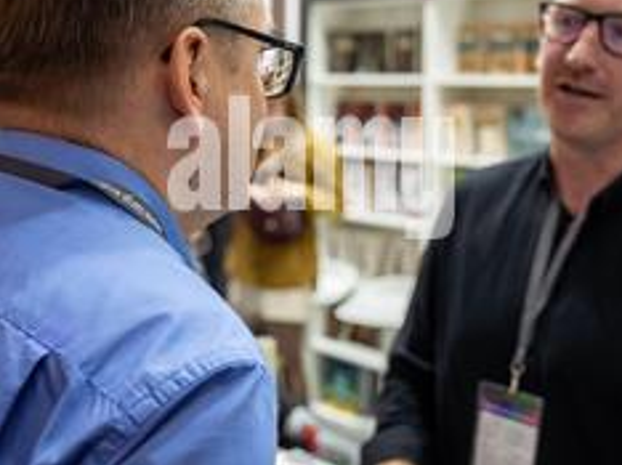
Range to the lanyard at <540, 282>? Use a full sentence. Relative to the camera, the lanyard at <540, 282> sits at a depth of 1.667 m.
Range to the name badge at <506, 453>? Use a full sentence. Relative to the camera, the name badge at <506, 453> sits at a depth of 1.628 m.
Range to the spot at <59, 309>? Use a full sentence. Relative to the camera, the spot at <59, 309> sits at a depth of 1.027 m.
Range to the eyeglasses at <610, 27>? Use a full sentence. Relative to the camera, the eyeglasses at <610, 27> sits at a depth of 1.692 m.
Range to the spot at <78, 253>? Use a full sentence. Relative to the camera, the spot at <78, 253> sits at a depth of 1.046 m.
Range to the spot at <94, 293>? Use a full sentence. Relative to the camera, the spot at <94, 293> sits at a depth of 1.029 m.
